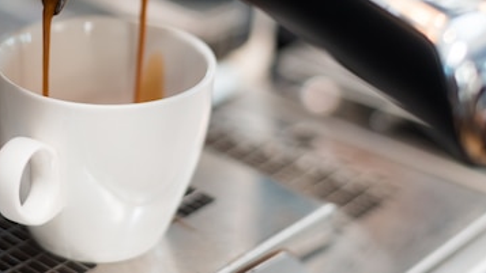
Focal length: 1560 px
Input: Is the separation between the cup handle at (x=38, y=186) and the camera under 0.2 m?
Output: nope
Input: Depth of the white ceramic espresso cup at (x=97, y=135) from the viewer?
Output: 0.433 m
